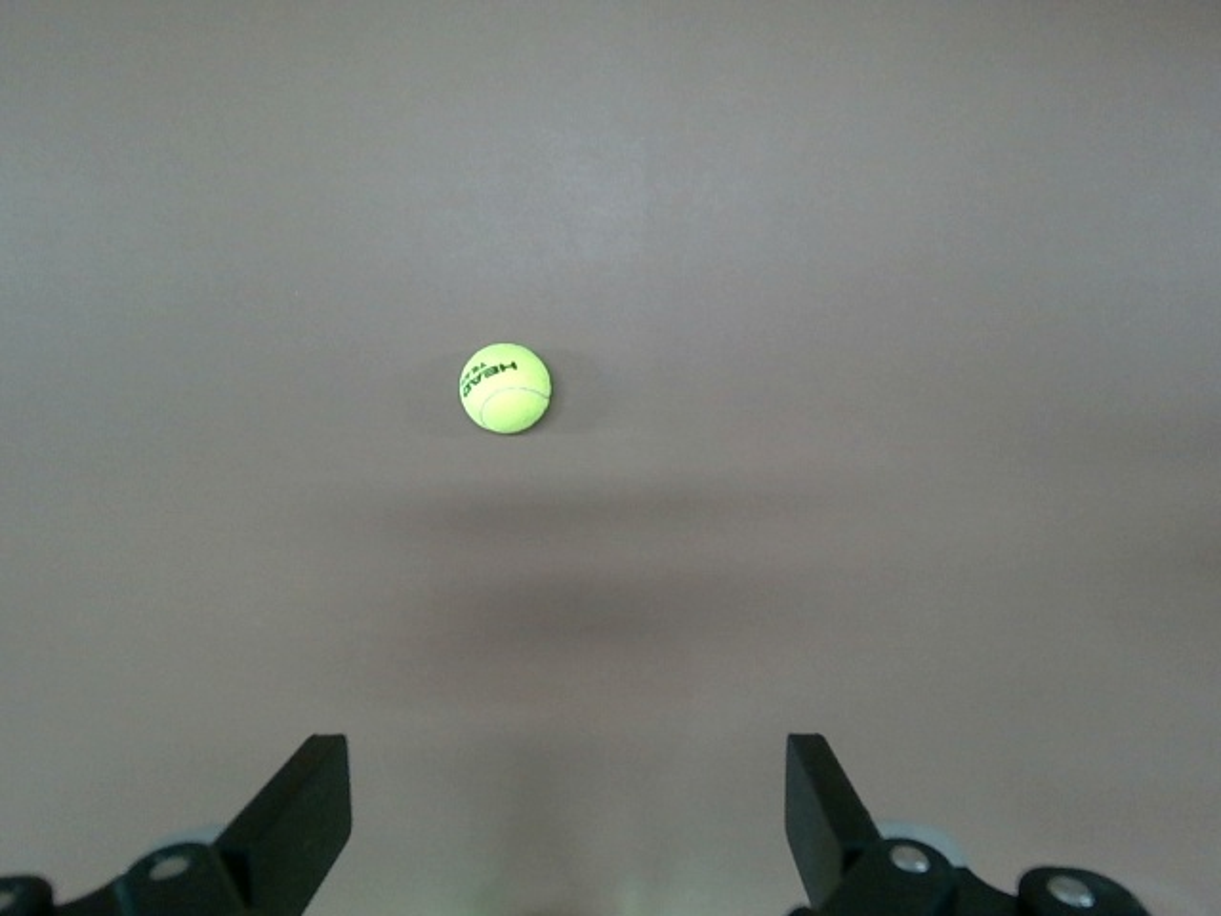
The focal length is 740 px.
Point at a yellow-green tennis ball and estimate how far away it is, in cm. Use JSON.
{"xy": [506, 380], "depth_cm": 52.3}
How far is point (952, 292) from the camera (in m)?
0.570
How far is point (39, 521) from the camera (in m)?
0.599
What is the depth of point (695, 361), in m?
0.579
